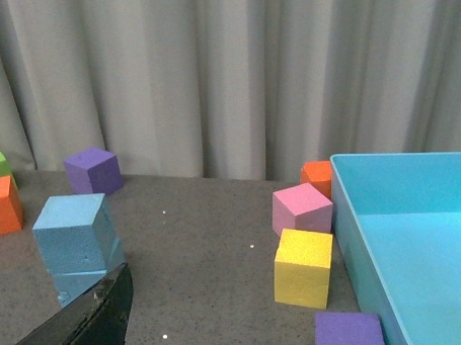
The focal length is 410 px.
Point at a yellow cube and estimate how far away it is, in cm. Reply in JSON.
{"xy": [302, 262], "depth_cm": 43.0}
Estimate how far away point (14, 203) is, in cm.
57.9
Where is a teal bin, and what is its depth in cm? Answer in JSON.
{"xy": [419, 217], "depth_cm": 60.6}
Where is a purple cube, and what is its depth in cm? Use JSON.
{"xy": [92, 171], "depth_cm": 63.1}
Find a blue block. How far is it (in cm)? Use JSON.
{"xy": [75, 235], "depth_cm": 39.1}
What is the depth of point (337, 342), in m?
0.346
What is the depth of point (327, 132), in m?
0.686
